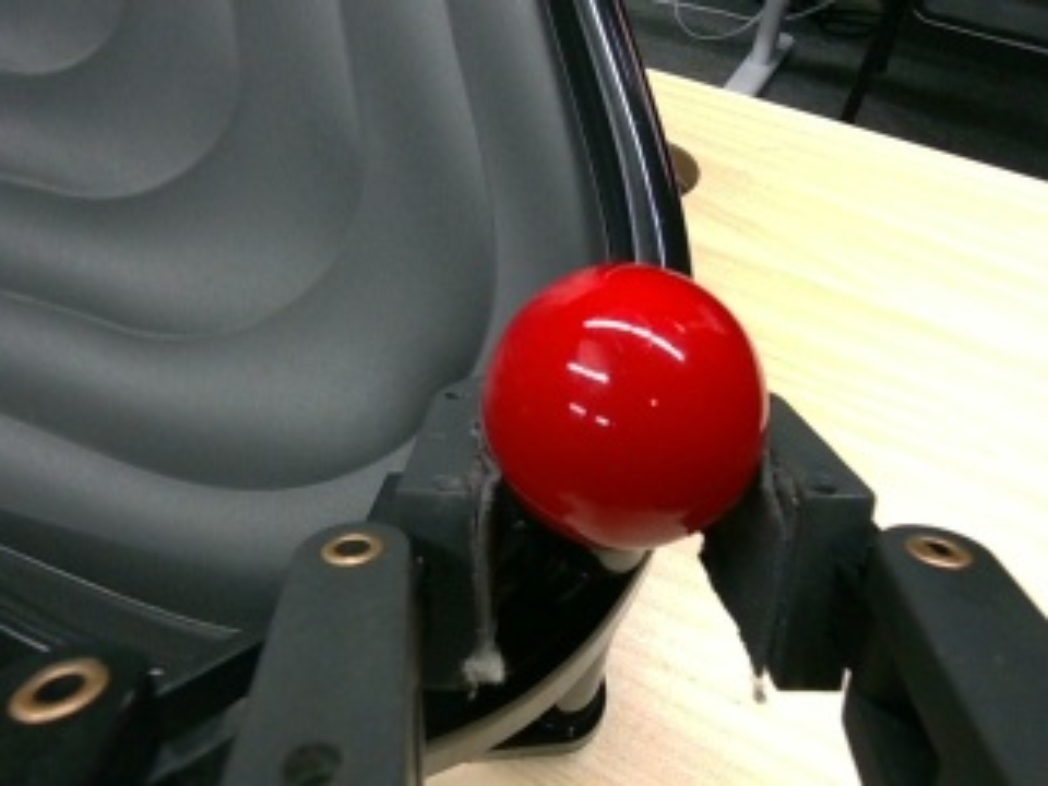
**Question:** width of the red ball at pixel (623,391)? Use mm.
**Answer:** about 33 mm

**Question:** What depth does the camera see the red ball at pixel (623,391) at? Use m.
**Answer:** about 0.077 m

